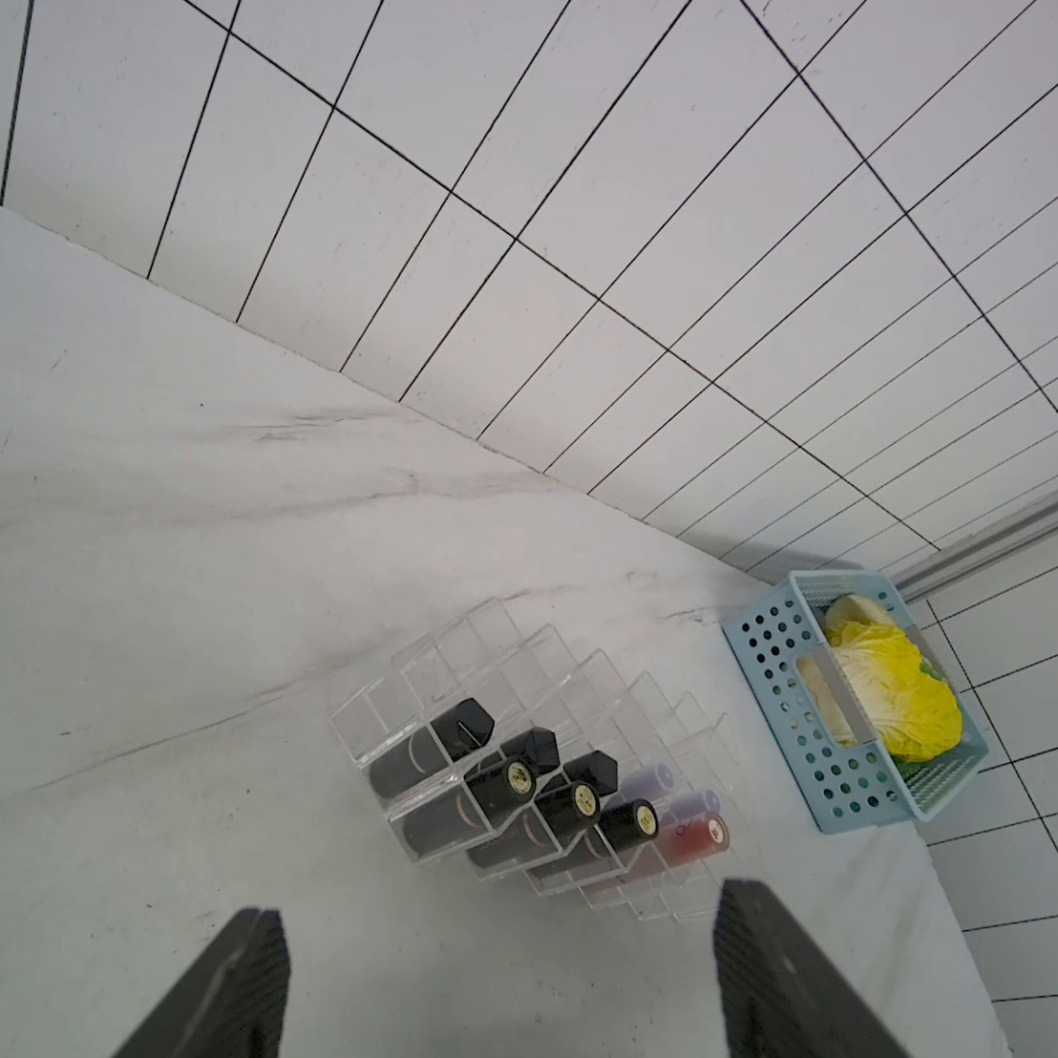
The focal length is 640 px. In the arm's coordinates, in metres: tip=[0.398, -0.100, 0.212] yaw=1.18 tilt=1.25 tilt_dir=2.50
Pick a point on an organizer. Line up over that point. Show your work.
Organizer: at (454, 761)
Spot straight below the gripper: (113, 1046)
Offset right in the image ≈ 0.098 m
Offset up in the image ≈ 0.099 m
Image right, in the arm's axes = (cos(yaw), sin(yaw)) = (cos(1.18), sin(1.18)) = (0.381, 0.925)
Image up, in the arm's axes = (-sin(yaw), cos(yaw)) = (-0.925, 0.381)
Move = offset right × image right + offset up × image up = 0.098 × (0.381, 0.925) + 0.099 × (-0.925, 0.381) = (-0.054, 0.128) m
Target = tip + move = (0.398, -0.100) + (-0.054, 0.128) = (0.344, 0.028) m
Length of the move = √((-0.054)² + 0.128²) = 0.139 m
Lined up before the move (within 0.02 m)? 0.139 ≥ 0.02, so no
